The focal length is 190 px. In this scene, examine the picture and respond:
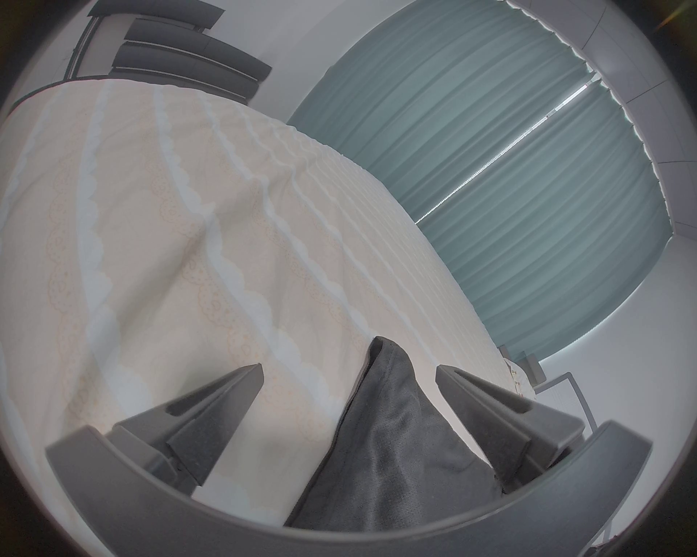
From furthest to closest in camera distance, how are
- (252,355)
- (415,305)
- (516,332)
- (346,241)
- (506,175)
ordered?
(516,332) > (506,175) > (415,305) > (346,241) > (252,355)

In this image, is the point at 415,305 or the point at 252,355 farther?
the point at 415,305

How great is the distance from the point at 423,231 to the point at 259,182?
4.567 feet

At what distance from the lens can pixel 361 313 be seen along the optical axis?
17.9cm

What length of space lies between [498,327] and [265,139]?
185.6 cm

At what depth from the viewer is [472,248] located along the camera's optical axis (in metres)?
1.234

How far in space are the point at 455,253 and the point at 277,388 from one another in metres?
1.502

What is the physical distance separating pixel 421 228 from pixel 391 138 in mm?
757

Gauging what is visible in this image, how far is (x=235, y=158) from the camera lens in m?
0.168

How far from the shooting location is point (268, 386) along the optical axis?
3.34 inches

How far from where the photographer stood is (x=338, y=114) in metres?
1.353

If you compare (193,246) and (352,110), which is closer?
(193,246)

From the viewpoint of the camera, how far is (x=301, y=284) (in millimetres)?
144

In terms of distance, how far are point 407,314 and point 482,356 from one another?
19.09 inches

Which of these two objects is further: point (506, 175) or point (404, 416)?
point (506, 175)

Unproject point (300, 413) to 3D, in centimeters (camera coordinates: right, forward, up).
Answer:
(-2.6, 8.7, -7.3)

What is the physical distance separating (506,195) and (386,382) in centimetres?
155.0

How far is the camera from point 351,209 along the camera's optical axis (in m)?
0.339

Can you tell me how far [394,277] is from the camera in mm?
296

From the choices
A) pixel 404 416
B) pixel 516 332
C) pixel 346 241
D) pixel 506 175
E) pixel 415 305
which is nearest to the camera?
pixel 404 416

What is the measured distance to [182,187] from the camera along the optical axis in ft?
0.339

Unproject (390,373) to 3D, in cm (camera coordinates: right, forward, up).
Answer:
(3.2, 13.2, -7.3)

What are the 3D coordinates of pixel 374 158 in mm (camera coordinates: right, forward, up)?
(214, 1358, 969)
